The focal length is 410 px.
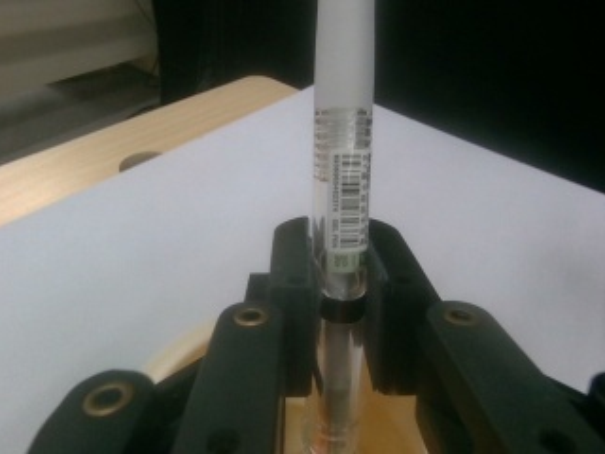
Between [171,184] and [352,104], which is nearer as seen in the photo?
[352,104]

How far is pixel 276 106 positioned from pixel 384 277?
0.388m

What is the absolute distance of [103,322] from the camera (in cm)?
22.4

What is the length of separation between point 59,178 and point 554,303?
15.53 inches

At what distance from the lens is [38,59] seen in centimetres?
123.0

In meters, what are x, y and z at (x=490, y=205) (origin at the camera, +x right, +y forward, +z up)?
(0.160, 0.353, 0.019)

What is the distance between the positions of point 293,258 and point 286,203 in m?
0.235

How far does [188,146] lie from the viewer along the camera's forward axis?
1.196 ft

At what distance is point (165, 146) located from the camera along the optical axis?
40.1 cm

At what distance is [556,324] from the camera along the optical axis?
0.868ft

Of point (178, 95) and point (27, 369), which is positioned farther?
point (178, 95)

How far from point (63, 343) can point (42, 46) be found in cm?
135.4

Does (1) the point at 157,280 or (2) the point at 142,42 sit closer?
(1) the point at 157,280

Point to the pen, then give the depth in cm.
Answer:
(345,142), 8.4 cm

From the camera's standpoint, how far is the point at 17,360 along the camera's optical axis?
20.2 centimetres

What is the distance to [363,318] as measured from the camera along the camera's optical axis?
0.092 meters

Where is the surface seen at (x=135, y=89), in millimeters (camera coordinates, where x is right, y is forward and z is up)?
(-726, 1756, 594)

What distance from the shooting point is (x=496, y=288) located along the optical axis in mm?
282
